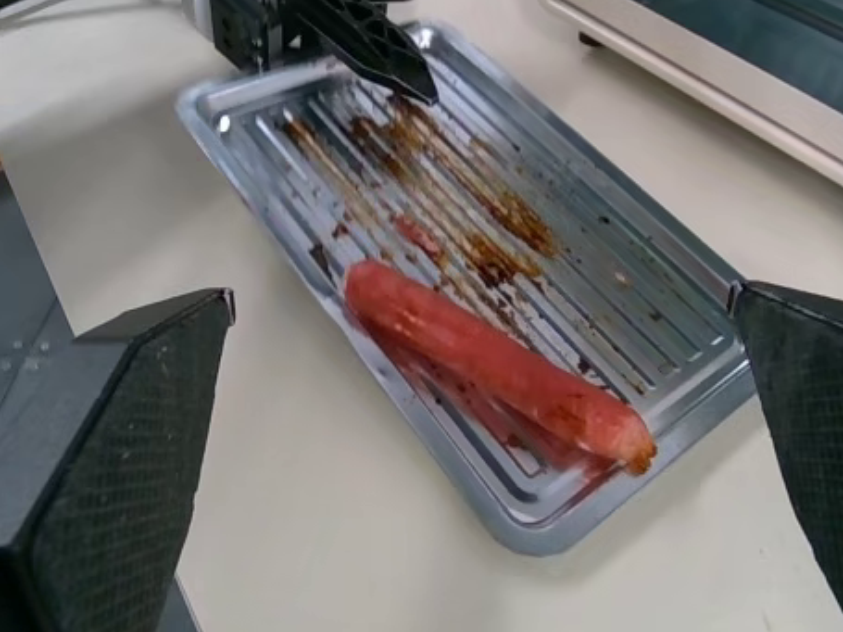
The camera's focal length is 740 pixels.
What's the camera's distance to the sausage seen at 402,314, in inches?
Around 9.6 in
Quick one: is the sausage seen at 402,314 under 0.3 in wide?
No
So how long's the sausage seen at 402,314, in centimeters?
Around 11.4 cm
